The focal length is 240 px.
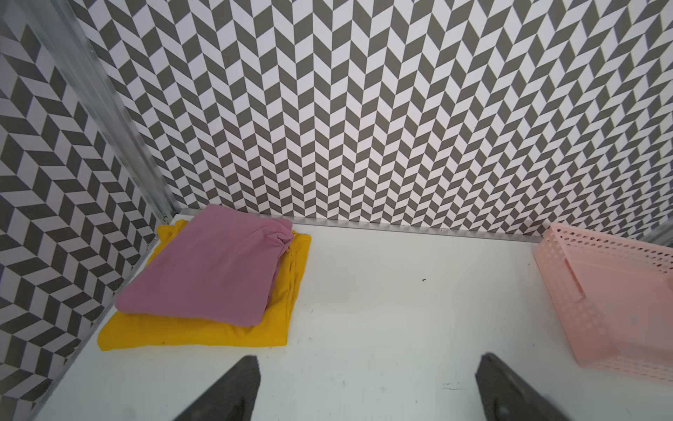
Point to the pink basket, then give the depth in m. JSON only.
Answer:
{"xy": [601, 292], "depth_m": 0.496}

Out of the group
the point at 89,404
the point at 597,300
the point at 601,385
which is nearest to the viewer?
the point at 89,404

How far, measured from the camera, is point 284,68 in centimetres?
34.0

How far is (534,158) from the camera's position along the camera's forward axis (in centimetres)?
44.2

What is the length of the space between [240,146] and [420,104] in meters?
0.319

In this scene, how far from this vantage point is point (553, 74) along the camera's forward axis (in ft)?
1.127

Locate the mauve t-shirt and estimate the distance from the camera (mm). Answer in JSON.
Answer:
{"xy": [208, 266], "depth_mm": 360}

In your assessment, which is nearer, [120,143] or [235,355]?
[235,355]

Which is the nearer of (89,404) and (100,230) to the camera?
(89,404)

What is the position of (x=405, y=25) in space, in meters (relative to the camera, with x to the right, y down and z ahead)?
(0.073, -0.237, 0.306)

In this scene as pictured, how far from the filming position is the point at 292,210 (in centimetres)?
52.8

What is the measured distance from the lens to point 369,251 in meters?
0.496

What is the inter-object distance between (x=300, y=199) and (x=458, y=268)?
0.361 meters

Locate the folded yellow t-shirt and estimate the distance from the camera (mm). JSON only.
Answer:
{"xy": [203, 333], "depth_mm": 327}

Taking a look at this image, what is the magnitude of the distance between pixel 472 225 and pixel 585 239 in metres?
0.229

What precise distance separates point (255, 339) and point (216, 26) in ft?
1.313

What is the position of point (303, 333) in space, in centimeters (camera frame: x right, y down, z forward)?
(-7.2, 16.6, 37.0)

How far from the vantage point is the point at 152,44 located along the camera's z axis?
31.9 centimetres

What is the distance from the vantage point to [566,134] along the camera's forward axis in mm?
406

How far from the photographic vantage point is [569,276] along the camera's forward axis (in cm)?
45.1
